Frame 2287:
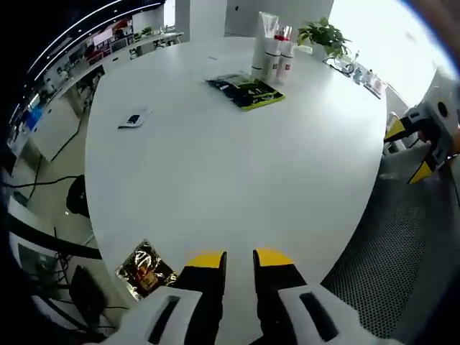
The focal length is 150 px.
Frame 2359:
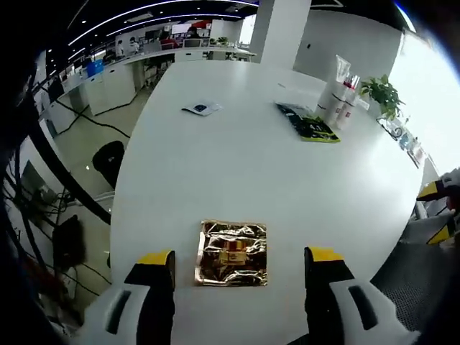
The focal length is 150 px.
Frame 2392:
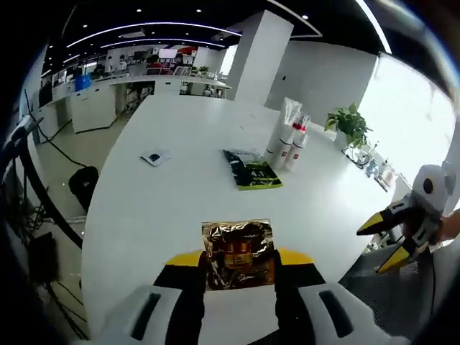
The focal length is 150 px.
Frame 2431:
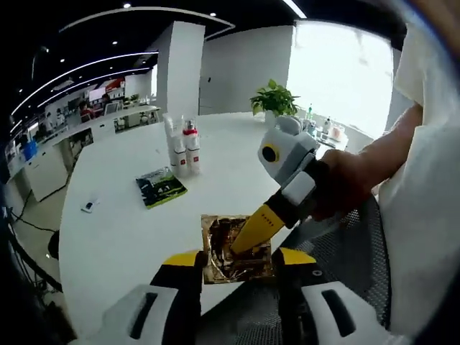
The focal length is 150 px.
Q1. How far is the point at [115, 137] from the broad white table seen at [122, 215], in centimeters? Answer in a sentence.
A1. I get 78.6 centimeters.

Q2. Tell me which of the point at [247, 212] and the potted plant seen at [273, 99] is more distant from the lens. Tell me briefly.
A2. Probably the potted plant seen at [273, 99].

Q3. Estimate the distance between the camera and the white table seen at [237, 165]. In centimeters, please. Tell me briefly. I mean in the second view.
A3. 18.6 centimeters, roughly.

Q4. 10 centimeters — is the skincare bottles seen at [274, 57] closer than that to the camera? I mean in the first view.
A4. no

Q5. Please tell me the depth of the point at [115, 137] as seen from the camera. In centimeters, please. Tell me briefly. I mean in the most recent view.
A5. Around 72.0 centimeters.

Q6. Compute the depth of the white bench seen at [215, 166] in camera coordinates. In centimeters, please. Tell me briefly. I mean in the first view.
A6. Close to 18.1 centimeters.

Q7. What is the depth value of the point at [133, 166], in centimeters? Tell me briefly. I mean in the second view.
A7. Depth: 16.3 centimeters.

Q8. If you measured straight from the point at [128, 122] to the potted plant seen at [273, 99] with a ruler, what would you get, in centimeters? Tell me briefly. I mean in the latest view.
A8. Around 457.2 centimeters.

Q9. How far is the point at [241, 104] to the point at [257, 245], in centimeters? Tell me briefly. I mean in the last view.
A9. Roughly 316.9 centimeters in a straight line.

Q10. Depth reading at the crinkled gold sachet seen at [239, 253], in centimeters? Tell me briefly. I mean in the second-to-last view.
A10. 10.6 centimeters from the camera.

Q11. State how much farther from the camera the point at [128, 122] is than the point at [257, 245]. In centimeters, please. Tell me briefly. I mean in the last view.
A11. Around 339.0 centimeters, I think.

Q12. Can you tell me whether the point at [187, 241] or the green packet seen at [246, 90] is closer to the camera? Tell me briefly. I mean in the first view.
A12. The point at [187, 241], by the look of it.

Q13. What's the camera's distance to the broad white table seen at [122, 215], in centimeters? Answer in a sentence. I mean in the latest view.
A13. It's roughly 27.0 centimeters from the lens.

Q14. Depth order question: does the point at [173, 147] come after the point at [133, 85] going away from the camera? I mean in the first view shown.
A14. no

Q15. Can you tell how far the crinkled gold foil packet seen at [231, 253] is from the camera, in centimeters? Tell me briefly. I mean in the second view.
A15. Maybe 11.6 centimeters.

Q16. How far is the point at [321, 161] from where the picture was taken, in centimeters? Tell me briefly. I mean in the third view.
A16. 56.9 centimeters from the camera.

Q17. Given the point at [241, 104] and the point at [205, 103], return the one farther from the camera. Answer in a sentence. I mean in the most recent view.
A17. The point at [205, 103] is more distant.

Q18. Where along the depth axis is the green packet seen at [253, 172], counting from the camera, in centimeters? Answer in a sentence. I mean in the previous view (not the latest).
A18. The green packet seen at [253, 172] sits about 34.9 centimeters away.

